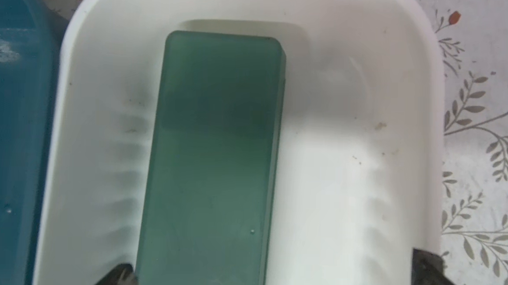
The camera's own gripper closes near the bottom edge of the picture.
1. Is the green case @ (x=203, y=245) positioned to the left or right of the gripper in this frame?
Looks like left.
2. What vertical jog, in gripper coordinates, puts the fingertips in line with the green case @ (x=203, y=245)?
You'd move 0.041 m down.
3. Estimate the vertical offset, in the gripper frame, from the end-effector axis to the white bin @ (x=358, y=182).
It's 0.025 m down in the gripper's frame.
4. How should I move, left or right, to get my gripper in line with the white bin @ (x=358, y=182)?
Easy: right.
